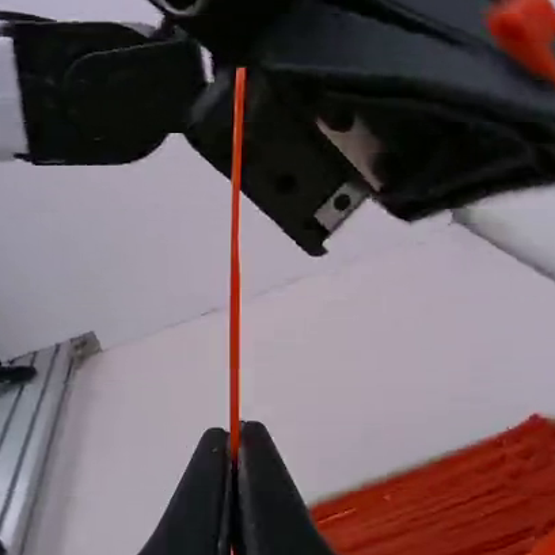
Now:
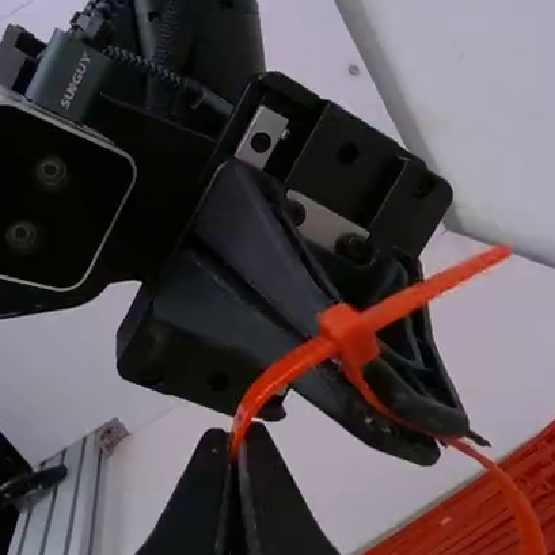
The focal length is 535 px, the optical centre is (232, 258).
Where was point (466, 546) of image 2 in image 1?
[416, 517]
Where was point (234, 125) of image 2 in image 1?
moved
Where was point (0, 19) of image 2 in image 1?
out of view
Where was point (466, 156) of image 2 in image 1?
hidden
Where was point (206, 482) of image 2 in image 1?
on the gripper
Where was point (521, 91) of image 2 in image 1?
out of view
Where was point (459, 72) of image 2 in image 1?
hidden
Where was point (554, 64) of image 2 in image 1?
out of view
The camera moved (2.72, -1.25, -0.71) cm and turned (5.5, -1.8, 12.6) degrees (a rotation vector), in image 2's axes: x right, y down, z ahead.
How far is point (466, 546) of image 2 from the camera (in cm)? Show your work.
In image 1: (416, 517)
Lens distortion: small
Corrected for the turn = (416, 517) rotated by (-5.5, 1.8, -12.6) degrees = (506, 535)
Disparity in x = 506 - 466 = 40 px
Pixels from centre = 506 - 232 = 274 px
Depth = (focal length * move right - pixels from centre * move ahead) / disparity = (535 * 2.72 - 274 * (-0.71)) / 40 = (1455.2 - (-194.54)) / 40 = 1649.74 / 40 = 41.2 cm
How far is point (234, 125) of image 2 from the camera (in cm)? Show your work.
In image 1: it moved, so can't triangulate
Depth ~ 15.8 cm
